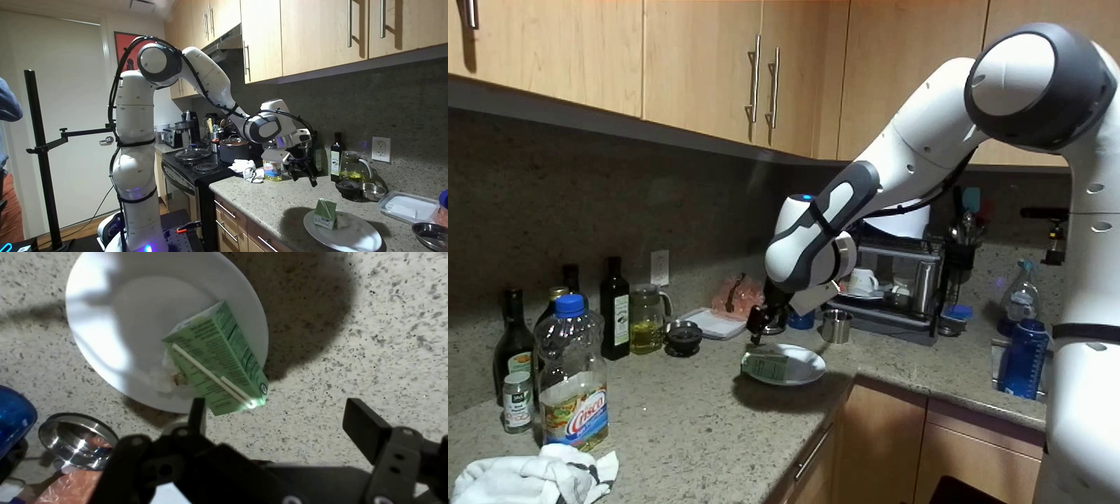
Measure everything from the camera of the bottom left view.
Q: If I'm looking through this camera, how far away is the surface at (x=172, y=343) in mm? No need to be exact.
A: 250 mm
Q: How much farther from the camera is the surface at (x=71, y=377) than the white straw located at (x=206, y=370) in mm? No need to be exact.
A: 108 mm
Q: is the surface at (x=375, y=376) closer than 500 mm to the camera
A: yes
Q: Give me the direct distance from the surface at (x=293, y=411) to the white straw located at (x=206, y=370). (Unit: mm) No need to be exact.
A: 156 mm
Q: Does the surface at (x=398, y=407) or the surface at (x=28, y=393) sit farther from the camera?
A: the surface at (x=28, y=393)
